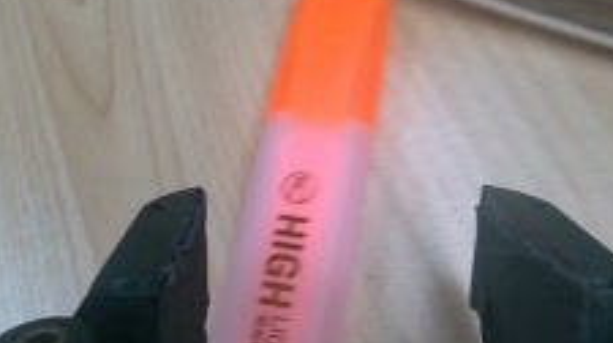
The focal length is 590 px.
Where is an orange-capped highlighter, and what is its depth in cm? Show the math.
Location: (295, 281)
Edge pixels: (236, 247), (352, 266)
Size in pixels = √((352 − 236)² + (266 − 247)²) = 118 px
True size ≈ 2.4 cm
Distance from the camera = focal length × true size ÷ size in pixels = 590 × 2.4 ÷ 118 = 12.0 cm
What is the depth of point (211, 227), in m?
0.133
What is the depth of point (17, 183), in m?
0.144
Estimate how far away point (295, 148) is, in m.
0.124
